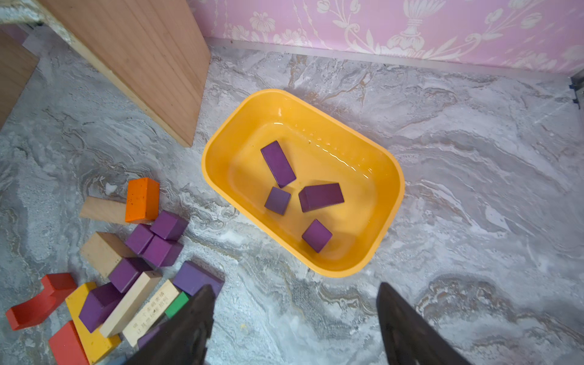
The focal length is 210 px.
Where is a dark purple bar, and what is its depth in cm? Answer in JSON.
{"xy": [317, 196], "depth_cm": 29.0}
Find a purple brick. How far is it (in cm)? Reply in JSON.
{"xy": [272, 152], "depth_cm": 31.5}
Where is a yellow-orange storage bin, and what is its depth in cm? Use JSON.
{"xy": [329, 154], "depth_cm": 32.8}
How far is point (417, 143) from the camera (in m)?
0.332
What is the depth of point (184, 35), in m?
0.330
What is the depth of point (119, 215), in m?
0.314
